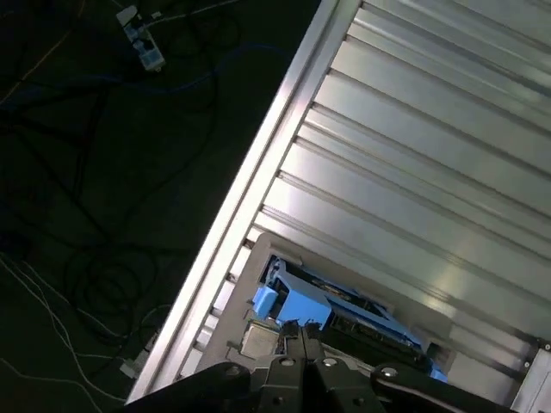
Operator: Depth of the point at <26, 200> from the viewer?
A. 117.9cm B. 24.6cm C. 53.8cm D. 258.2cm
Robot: A
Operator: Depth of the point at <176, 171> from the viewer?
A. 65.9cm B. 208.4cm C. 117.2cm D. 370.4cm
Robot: C
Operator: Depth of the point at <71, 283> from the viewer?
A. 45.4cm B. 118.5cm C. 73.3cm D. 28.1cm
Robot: B
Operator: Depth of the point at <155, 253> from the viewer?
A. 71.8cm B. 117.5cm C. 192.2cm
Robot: B
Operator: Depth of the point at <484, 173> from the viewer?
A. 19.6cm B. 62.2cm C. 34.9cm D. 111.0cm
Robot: C
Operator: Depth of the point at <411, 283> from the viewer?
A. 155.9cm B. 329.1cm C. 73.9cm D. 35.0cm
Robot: D
